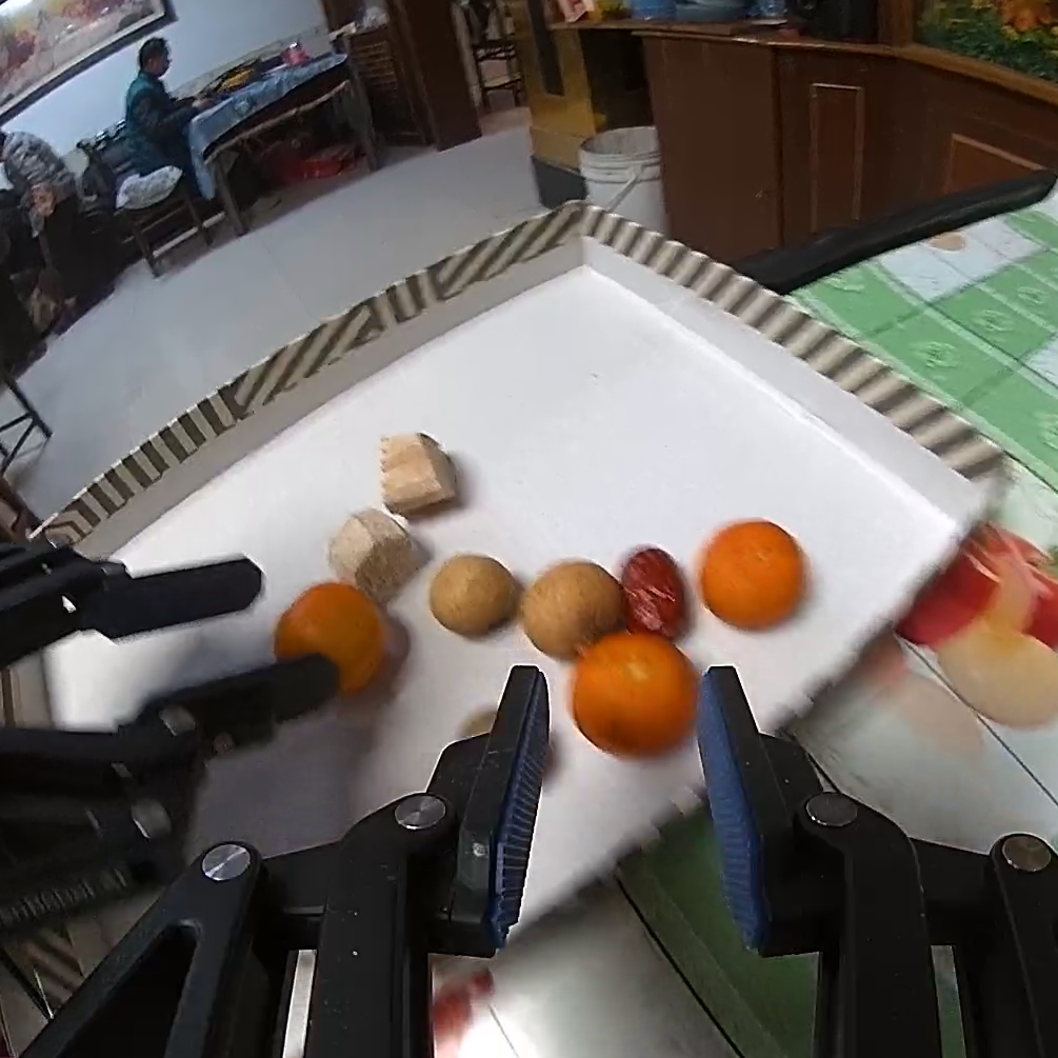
The wrinkled red date stays put; if you carried the tan round fruit at (475, 595) there, would you move it right or left across the image? Answer: Right.
Fingers open to 0.04 m. Is the tan round fruit at (475, 595) too wide for them? Answer: No.
